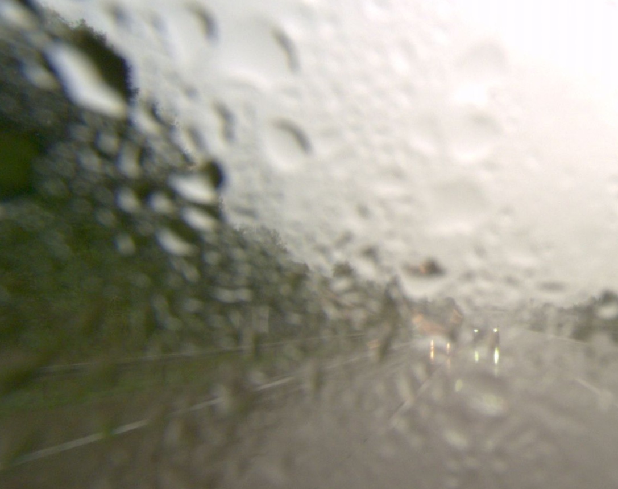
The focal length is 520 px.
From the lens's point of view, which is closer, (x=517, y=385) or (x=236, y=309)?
(x=517, y=385)

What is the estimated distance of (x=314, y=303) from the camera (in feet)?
129

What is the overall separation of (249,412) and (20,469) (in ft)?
12.3

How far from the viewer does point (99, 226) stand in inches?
1586

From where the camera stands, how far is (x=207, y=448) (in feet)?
24.8

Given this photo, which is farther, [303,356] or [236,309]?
[236,309]

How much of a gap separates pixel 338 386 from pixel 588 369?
7572 millimetres

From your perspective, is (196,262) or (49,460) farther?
(196,262)

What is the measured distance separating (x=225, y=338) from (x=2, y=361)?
1297 cm

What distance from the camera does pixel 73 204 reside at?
129 feet

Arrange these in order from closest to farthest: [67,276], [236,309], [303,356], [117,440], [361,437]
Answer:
1. [361,437]
2. [117,440]
3. [67,276]
4. [303,356]
5. [236,309]

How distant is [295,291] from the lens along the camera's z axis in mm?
39677

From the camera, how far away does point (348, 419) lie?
879 cm

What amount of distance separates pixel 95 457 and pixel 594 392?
8.80 m

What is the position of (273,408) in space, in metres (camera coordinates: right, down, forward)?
(-0.63, 3.23, 10.62)

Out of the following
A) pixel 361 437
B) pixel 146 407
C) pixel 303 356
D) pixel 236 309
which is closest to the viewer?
pixel 361 437

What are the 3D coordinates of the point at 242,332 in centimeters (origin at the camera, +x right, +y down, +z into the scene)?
(-344, 516, 3229)

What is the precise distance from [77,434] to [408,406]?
5329mm

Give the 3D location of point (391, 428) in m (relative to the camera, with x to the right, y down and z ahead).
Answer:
(1.24, 2.82, 7.76)

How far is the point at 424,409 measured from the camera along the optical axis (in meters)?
9.20

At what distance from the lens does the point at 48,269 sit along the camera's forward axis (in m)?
18.0

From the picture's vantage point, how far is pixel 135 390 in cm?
1513

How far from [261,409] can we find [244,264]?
78.5ft
